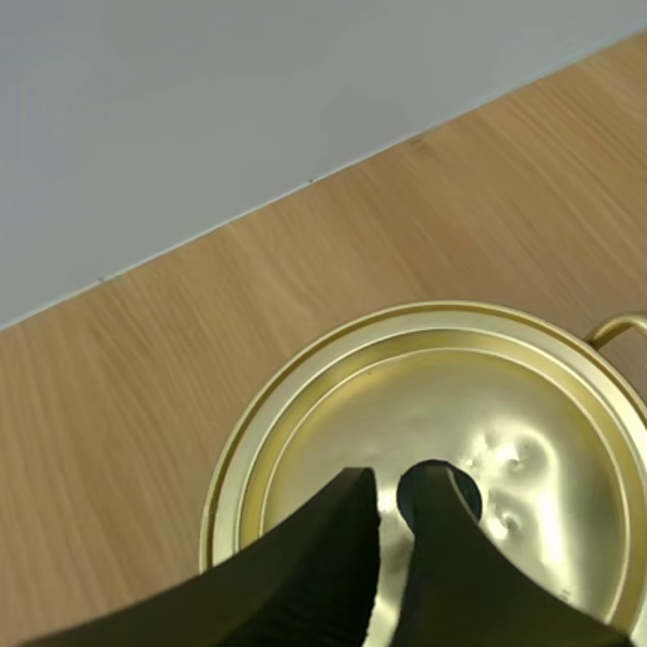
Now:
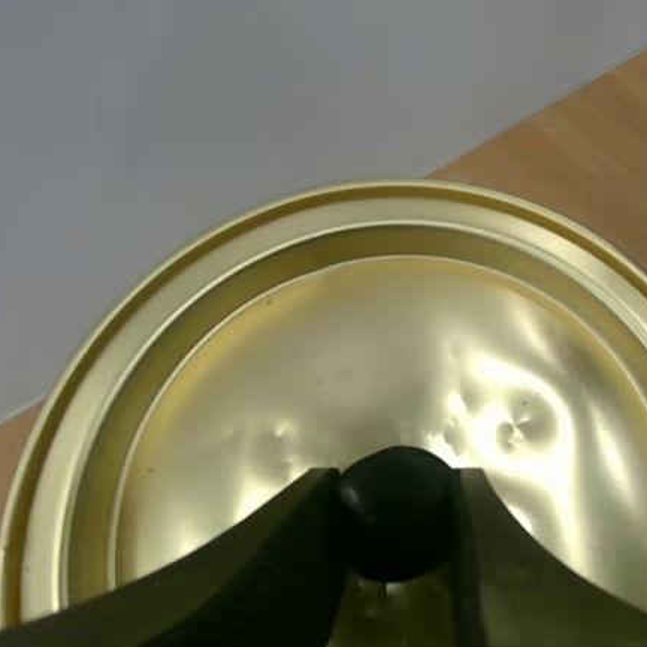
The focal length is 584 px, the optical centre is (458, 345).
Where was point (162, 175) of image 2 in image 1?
[162, 66]
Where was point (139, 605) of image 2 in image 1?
on the gripper
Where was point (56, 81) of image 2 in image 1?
out of view
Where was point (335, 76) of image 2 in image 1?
out of view
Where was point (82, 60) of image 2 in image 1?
out of view
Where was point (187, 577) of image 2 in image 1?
on the gripper
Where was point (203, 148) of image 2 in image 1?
[210, 40]
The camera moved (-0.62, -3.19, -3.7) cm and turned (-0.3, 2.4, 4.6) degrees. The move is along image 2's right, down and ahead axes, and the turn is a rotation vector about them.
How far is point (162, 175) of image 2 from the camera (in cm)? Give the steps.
In image 1: (162, 66)
Lens distortion: small
Corrected for the turn = (162, 66) rotated by (0.3, -2.4, -4.6) degrees = (107, 82)
Shift in y = 82 - 175 = -93 px
Pixels from centre = 82 - 345 = -263 px
Depth = (focal length * move down - pixels from centre * move ahead) / shift = (584 * (-3.19) - (-263) * (-3.7)) / (-93) = (-1862.96 - 973.1) / (-93) = -2836.06 / (-93) = 30.5 cm
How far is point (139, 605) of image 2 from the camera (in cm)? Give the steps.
In image 1: it moves with the camera, so can't triangulate
Depth ≈ 6.7 cm
